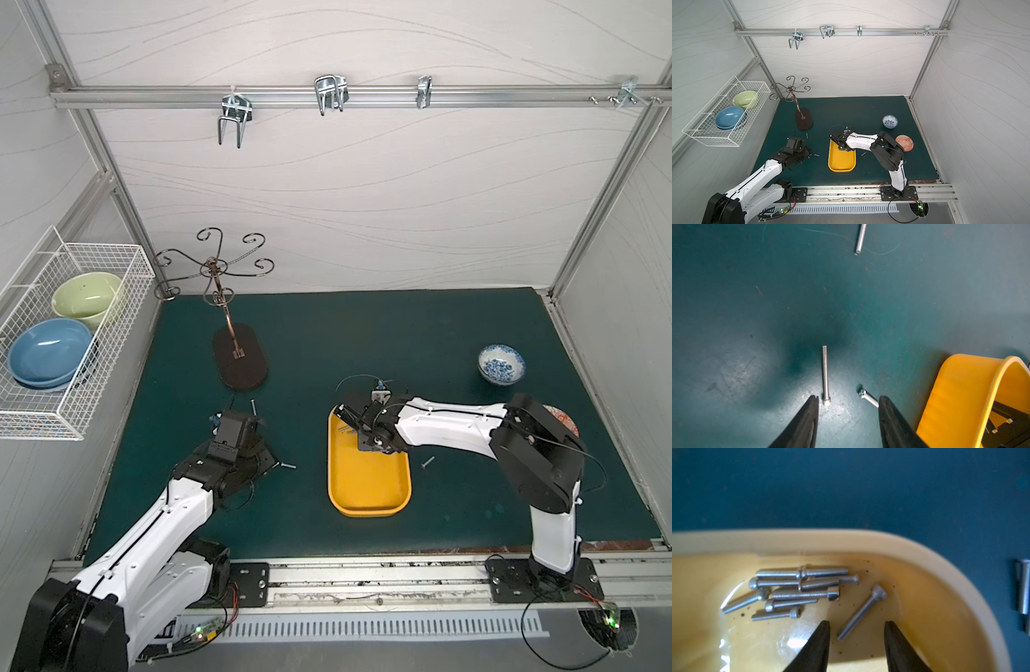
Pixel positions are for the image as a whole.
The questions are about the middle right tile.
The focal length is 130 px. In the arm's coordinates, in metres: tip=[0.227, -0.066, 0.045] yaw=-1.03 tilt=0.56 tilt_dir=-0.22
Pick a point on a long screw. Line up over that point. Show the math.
Long screw: at (826, 375)
Spot straight below the gripper: (835, 383)
Error right in the picture ≈ -0.010 m
Error up in the picture ≈ 0.010 m
Picture right, in the arm's axes = (cos(yaw), sin(yaw)) = (cos(-1.03), sin(-1.03)) = (0.515, -0.857)
Picture up, in the arm's axes = (-sin(yaw), cos(yaw)) = (0.857, 0.515)
Move = error right · picture right + error up · picture up = -0.010 · (0.515, -0.857) + 0.010 · (0.857, 0.515) = (0.003, 0.014) m
Target = tip + move = (0.227, -0.066) + (0.003, 0.014) = (0.230, -0.052) m
Distance to move = √(0.003² + 0.014²) = 0.014 m
Already lined up (within 0.02 m)? 0.014 < 0.02, so yes
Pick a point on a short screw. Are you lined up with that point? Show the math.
Short screw: at (868, 397)
Spot straight below the gripper: (835, 383)
Error right in the picture ≈ 0.037 m
Error up in the picture ≈ -0.021 m
Picture right, in the arm's axes = (cos(yaw), sin(yaw)) = (cos(-1.03), sin(-1.03)) = (0.515, -0.857)
Picture up, in the arm's axes = (-sin(yaw), cos(yaw)) = (0.857, 0.515)
Move = error right · picture right + error up · picture up = 0.037 · (0.515, -0.857) + (-0.021) · (0.857, 0.515) = (0.001, -0.043) m
Target = tip + move = (0.227, -0.066) + (0.001, -0.043) = (0.228, -0.109) m
Distance to move = √(0.001² + (-0.043)²) = 0.043 m
Lined up (within 0.02 m)? 0.043 ≥ 0.02, so no
